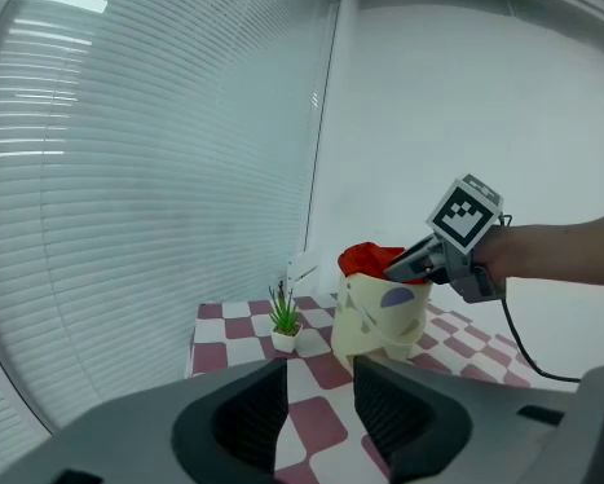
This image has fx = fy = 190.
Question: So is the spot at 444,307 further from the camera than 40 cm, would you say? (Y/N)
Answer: Y

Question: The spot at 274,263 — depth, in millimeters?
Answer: 825 mm

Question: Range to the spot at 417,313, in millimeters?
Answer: 281 mm

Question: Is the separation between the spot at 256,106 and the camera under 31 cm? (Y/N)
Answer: N

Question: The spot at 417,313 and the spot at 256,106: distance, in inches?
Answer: 28.6 in

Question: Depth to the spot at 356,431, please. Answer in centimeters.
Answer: 18.7 cm

